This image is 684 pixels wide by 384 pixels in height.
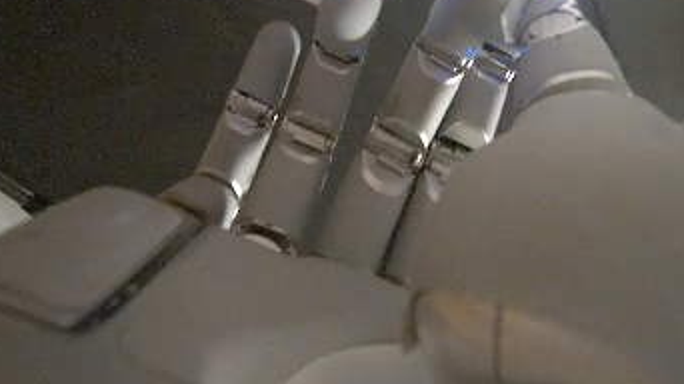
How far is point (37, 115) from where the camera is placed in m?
0.578

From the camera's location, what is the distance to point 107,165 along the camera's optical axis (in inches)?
24.59

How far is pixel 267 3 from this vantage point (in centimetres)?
49.6

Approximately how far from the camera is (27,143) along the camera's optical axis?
1.973ft

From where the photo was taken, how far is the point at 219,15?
19.83 inches

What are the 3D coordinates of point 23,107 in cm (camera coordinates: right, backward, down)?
(-38.6, -57.1, -9.9)

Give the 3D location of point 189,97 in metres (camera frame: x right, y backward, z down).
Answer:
(-0.188, -0.565, -0.112)

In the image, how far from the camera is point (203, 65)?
539 millimetres

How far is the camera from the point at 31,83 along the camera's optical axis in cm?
55.2

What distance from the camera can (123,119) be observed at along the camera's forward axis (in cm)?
58.1

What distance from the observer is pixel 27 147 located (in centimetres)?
60.5

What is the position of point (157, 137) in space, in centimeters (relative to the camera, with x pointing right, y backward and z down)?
(-23.8, -59.9, -6.9)
